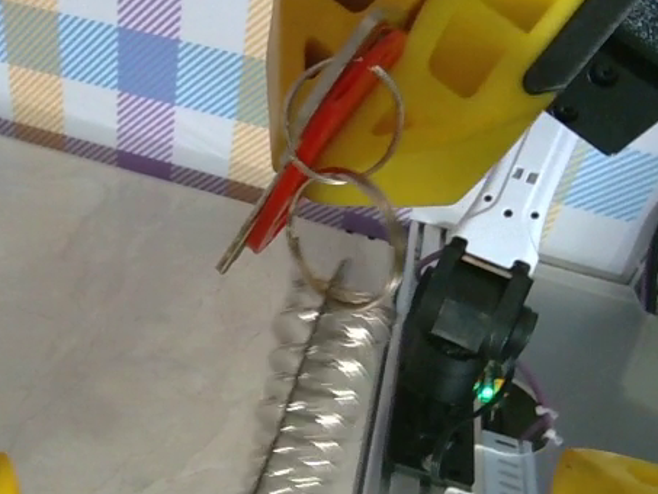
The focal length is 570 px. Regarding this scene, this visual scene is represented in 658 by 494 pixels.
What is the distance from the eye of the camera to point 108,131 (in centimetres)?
82.6

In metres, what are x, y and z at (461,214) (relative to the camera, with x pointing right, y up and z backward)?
(0.175, 0.043, -0.783)

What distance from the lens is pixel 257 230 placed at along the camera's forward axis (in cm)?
9.5

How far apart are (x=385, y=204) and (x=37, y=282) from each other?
526mm

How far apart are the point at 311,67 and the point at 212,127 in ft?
2.412

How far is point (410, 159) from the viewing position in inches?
3.54

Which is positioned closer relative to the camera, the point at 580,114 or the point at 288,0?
the point at 288,0

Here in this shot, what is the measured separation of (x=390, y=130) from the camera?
0.291 ft

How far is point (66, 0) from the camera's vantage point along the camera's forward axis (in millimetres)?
742

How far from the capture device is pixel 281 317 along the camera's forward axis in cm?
56.7

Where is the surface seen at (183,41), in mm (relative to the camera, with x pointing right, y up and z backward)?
(-191, 269, -740)

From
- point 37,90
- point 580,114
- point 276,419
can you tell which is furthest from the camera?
point 37,90

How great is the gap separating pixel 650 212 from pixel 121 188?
25.84 inches

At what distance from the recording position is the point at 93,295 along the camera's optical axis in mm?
533

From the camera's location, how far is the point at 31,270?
54.4 centimetres

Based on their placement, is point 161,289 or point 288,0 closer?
point 288,0

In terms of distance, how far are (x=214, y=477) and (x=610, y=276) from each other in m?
0.591

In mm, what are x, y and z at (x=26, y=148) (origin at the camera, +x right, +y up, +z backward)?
(-415, 136, -753)

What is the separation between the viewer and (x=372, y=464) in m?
0.441

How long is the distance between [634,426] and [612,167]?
0.315m

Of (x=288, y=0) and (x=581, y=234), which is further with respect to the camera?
(x=581, y=234)

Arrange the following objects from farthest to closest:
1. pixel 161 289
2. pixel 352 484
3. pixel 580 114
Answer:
pixel 161 289
pixel 352 484
pixel 580 114

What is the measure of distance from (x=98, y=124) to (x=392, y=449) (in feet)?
2.104
